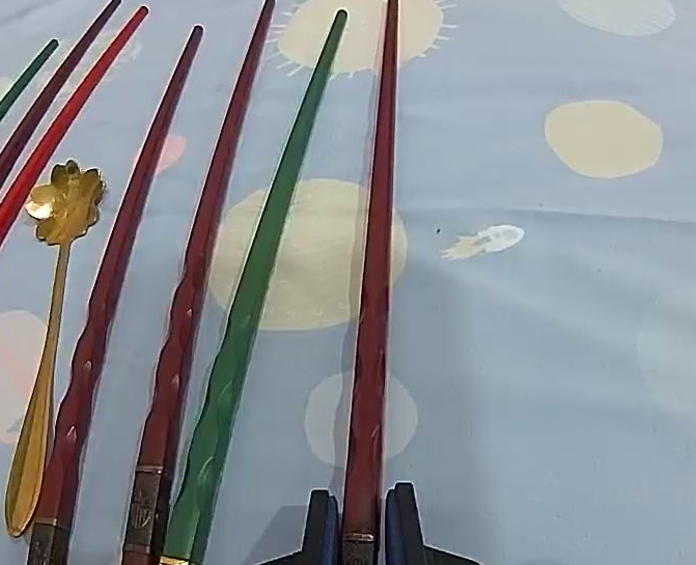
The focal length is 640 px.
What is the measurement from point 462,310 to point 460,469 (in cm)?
3.9

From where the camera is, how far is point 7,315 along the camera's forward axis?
17.5cm

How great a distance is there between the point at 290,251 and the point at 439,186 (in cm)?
4.4

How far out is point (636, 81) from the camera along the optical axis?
18.8 cm

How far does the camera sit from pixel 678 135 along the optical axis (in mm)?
172

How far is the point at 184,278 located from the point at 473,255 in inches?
2.95

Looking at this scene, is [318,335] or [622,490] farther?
[318,335]

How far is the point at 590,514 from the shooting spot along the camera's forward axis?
115 millimetres

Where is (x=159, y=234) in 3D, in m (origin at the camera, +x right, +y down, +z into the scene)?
(-0.054, -0.014, 0.181)

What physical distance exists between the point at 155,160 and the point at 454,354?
0.119 metres

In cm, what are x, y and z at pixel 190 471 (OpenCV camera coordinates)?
(-3.5, 4.1, 13.3)

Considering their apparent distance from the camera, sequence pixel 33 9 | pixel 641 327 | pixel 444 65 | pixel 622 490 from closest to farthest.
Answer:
pixel 622 490 < pixel 641 327 < pixel 444 65 < pixel 33 9

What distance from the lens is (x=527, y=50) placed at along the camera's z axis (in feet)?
0.673

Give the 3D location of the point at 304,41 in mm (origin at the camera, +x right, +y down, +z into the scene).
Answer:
(-16, -90, 229)

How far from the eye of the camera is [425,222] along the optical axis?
0.167m

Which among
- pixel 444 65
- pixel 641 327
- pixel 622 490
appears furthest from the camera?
pixel 444 65

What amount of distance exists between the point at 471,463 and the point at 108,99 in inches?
7.56

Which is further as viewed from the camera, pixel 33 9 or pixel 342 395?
pixel 33 9

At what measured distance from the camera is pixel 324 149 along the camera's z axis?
190 mm

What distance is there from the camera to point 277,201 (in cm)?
17.8

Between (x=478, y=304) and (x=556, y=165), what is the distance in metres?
0.052

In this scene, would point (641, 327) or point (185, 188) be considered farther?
point (185, 188)

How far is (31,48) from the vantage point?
0.279 metres
